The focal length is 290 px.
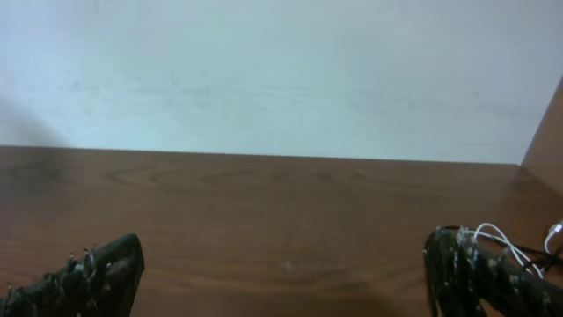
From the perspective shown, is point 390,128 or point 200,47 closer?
point 200,47

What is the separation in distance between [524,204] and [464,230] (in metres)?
0.167

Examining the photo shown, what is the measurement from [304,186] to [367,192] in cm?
11.7

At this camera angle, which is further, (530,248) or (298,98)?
(298,98)

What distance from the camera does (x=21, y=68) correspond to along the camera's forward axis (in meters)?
0.567

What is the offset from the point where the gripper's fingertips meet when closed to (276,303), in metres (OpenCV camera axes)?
(-0.002, 0.137, 0.239)

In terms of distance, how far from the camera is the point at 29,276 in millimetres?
355

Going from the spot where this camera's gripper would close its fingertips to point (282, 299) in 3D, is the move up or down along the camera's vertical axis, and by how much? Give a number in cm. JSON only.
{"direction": "down", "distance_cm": 13.4}

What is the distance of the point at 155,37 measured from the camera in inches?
20.94

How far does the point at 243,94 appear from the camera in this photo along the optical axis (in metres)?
0.581

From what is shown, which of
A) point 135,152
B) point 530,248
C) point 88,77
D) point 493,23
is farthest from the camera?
point 135,152

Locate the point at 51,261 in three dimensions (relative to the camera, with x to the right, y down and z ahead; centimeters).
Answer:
(-30.2, 13.8, 37.5)

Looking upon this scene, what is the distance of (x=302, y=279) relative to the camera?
0.363m

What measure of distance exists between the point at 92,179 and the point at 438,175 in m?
0.690

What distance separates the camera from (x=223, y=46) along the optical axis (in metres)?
0.537

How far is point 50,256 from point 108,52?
0.376 meters

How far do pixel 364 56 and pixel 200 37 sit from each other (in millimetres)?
311

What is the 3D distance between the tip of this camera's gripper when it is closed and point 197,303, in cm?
28.8

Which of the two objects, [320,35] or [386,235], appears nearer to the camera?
[386,235]

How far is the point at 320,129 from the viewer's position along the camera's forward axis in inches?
24.13

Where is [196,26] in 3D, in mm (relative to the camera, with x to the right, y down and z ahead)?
(-151, -239, 521)

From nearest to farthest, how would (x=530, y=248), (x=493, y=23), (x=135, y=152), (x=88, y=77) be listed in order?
(x=530, y=248), (x=493, y=23), (x=88, y=77), (x=135, y=152)

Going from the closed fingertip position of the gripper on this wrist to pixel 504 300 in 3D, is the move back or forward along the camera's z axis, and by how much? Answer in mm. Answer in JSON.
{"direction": "back", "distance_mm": 32}

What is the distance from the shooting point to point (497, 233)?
44.6cm

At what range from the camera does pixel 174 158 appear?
620 millimetres

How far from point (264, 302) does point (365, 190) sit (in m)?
0.292

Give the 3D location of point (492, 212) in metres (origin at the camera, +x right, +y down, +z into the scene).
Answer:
(0.371, 0.096, 0.491)
